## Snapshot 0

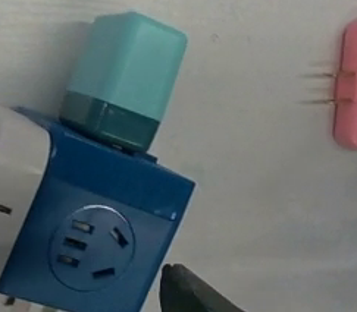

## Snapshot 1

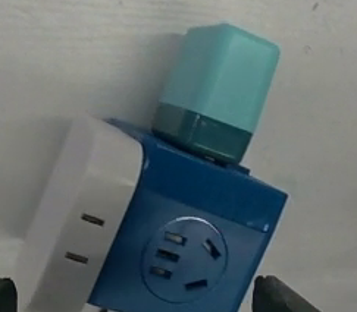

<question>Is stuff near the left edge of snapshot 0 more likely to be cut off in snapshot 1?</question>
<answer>no</answer>
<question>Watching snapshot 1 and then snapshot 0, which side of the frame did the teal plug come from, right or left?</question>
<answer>right</answer>
